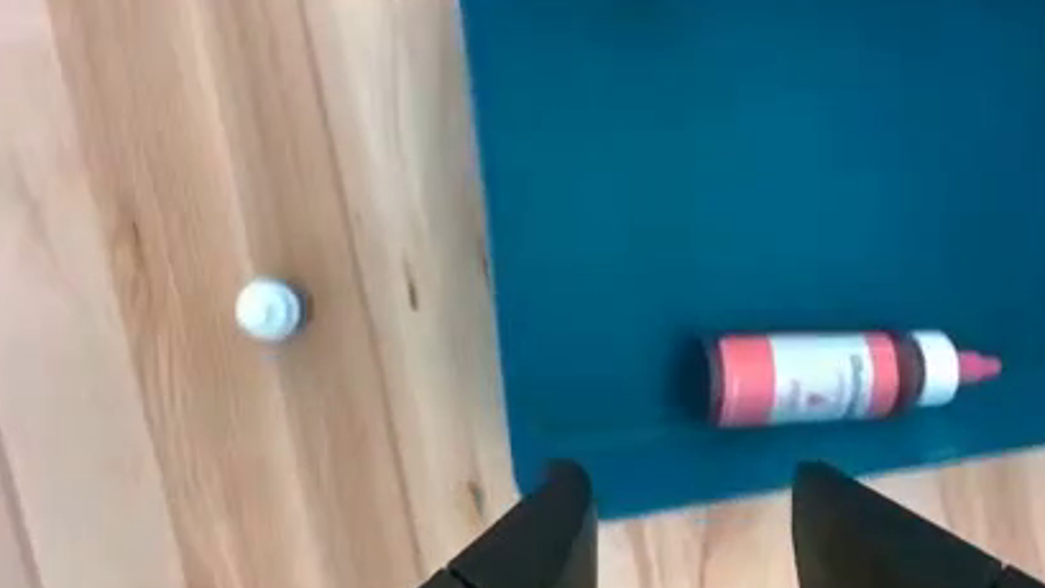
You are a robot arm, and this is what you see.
The real-world width of the pink-topped food coloring bottle is close to 3.2 centimetres.
In camera coordinates, the pink-topped food coloring bottle has a depth of 28.8 centimetres.
The picture puts the blue tray at a depth of 31.5 centimetres.
